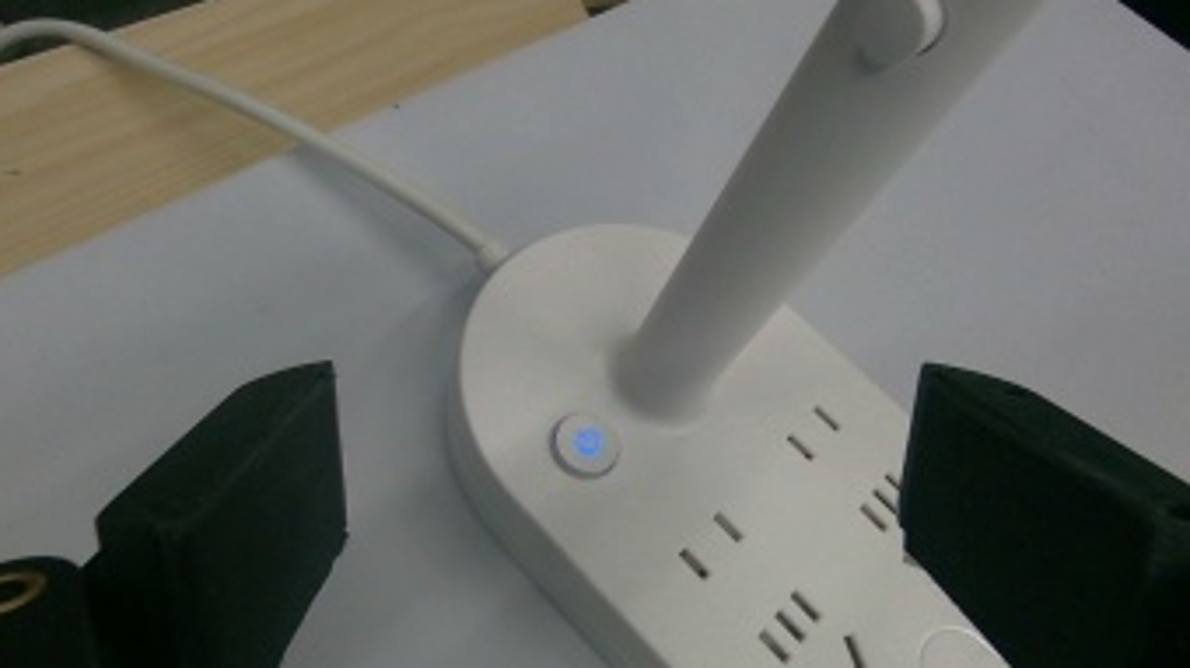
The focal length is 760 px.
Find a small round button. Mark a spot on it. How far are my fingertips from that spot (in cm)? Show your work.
Where the fingertips would meet: pixel (617, 407), depth ≈ 11.4 cm
Small round button: pixel (586, 442), depth ≈ 17.7 cm
Ahead = object depth - fingertip depth = 17.7 - 11.4 = 6.3 cm
Right of the fingertips ≈ -0.2 cm
Down from the fingertips ≈ 1.2 cm
Straight-line distance = √(ahead² + right² + down²) = √(6.3² + (-0.2)² + 1.2²) = 6.4 cm
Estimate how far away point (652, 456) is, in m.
0.181
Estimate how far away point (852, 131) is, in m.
0.107
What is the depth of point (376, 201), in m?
0.237
